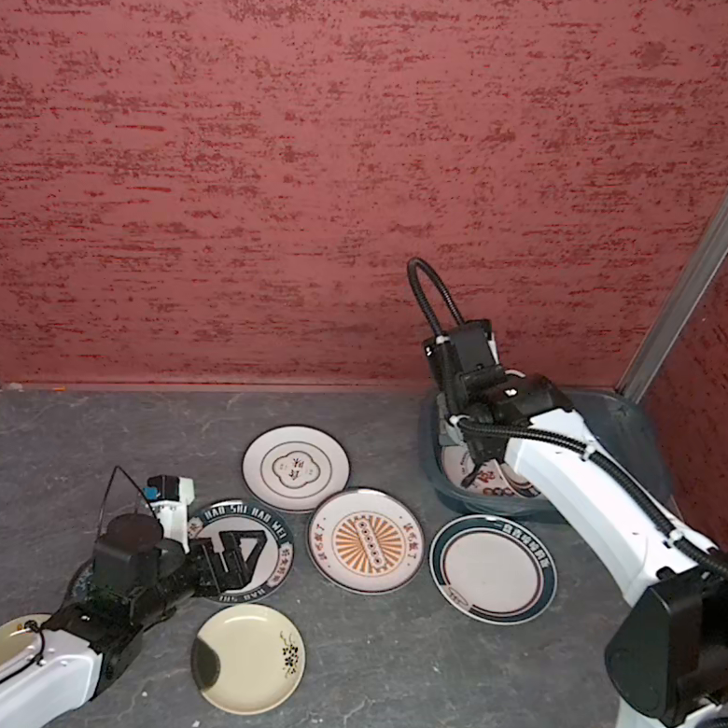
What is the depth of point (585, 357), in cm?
124.3
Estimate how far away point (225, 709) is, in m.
0.857
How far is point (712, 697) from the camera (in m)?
0.549
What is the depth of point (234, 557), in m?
0.759
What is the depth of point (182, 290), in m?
1.108
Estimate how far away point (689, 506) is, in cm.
112.1
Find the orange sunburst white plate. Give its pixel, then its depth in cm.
(359, 537), 103.6 cm
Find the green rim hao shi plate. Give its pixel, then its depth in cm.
(273, 567), 99.8 cm
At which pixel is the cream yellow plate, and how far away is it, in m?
(263, 655), 0.917 m
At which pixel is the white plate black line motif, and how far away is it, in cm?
(295, 466), 112.7 cm
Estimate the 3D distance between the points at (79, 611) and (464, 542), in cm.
59.9
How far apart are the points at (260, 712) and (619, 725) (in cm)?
41.8
